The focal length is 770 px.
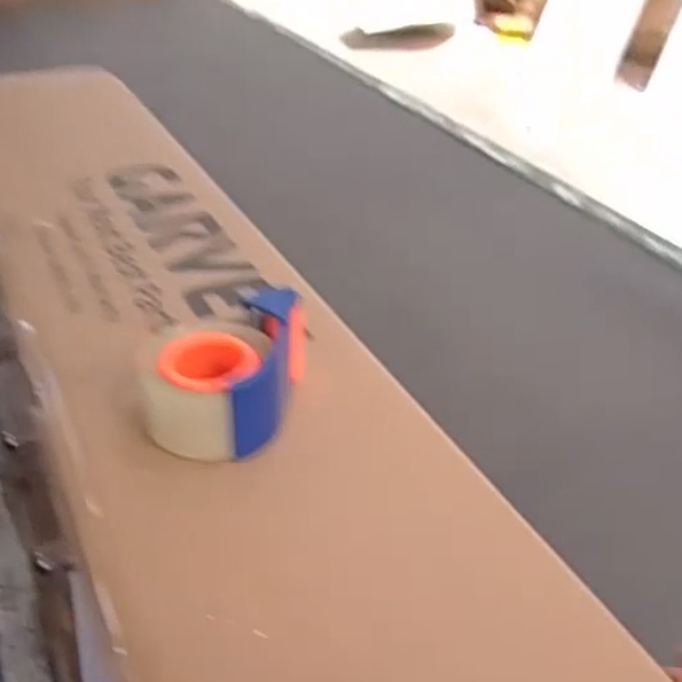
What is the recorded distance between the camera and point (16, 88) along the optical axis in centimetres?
123.0

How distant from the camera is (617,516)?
999 millimetres

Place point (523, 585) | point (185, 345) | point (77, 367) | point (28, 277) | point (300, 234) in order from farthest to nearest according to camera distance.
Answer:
point (300, 234) > point (28, 277) > point (77, 367) > point (185, 345) > point (523, 585)

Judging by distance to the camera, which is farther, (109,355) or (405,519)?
(109,355)

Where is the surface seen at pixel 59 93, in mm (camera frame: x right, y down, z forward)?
(-447, -388, 1234)

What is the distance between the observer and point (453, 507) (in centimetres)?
55.1

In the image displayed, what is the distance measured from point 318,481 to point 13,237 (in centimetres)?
49.7

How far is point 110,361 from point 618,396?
0.671 m

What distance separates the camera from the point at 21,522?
29.71 inches

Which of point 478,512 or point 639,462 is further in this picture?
point 639,462

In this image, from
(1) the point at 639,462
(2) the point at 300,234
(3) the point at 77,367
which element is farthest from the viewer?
(2) the point at 300,234

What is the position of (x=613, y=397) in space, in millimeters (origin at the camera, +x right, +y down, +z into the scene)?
(350, 76, 1042)

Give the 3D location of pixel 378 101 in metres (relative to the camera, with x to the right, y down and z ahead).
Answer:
(0.078, -0.533, 1.845)

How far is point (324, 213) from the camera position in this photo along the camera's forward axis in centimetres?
119.8

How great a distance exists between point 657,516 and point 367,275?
493 millimetres

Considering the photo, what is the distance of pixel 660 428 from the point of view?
99.6 cm

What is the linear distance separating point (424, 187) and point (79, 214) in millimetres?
508

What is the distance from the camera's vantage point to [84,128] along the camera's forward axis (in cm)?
114.9

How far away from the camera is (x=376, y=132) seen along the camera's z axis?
6.090 ft

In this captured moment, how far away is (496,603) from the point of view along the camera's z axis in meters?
0.516

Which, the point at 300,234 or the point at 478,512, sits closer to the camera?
the point at 478,512

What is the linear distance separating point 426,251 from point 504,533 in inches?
25.65

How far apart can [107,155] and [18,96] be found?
0.244 meters
